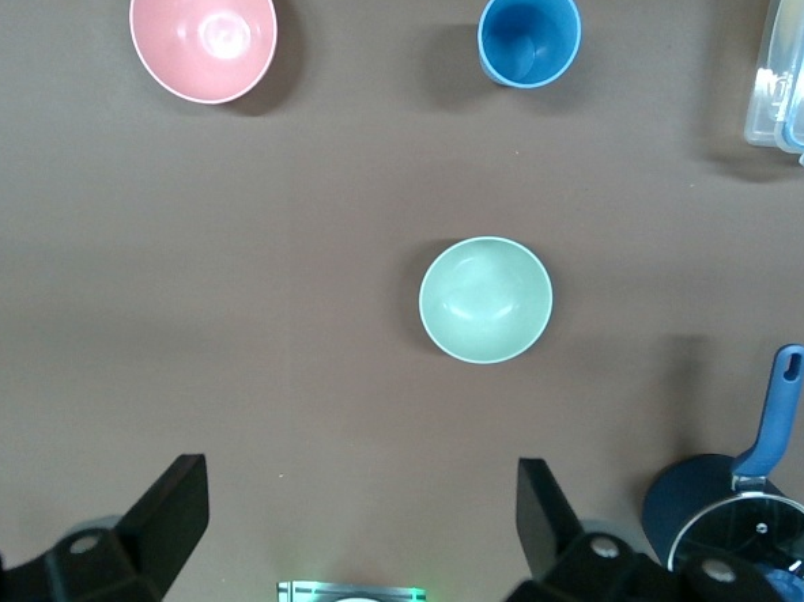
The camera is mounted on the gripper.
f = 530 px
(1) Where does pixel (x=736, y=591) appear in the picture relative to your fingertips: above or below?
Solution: below
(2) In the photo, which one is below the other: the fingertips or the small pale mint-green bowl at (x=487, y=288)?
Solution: the fingertips
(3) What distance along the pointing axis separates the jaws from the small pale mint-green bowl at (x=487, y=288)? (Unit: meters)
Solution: 0.417 meters
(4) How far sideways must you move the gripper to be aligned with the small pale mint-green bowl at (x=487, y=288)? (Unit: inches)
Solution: 4.3 inches right
